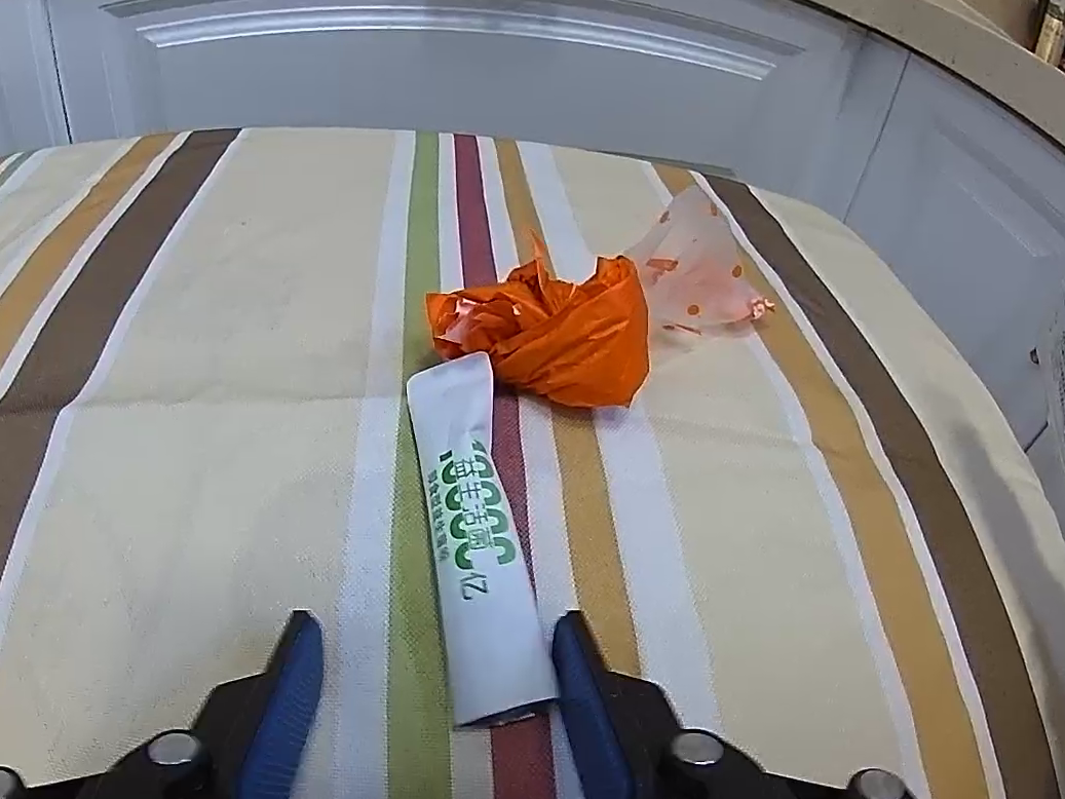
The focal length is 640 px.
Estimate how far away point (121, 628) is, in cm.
12.2
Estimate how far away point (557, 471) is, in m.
0.158
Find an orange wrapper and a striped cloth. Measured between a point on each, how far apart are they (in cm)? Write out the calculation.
Orange wrapper: pixel (571, 344), depth ≈ 15.4 cm
Striped cloth: pixel (12, 460), depth ≈ 14.7 cm
Difference across the image ≈ 15.4 cm
Depth difference = 15.4 - 14.7 = 0.7 cm
Straight-line distance = sqrt(difference across the image^2 + depth difference^2) = sqrt(15.4^2 + 0.7^2) = 15.4 cm
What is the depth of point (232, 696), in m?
0.088
